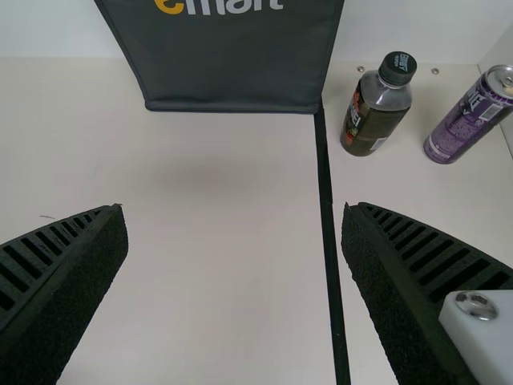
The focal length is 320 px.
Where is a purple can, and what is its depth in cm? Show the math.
Location: (469, 116)
Opposite edges: (459, 100), (490, 131)
Size in pixels = √((490 − 459)² + (131 − 100)²) = 44 px
Physical size ≈ 5.7 cm
Depth = focal length × physical size / size in pixels = 320 × 5.7 / 44 = 41.5 cm
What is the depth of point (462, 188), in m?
0.494
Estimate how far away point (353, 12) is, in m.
0.518
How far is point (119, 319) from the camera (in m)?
0.399
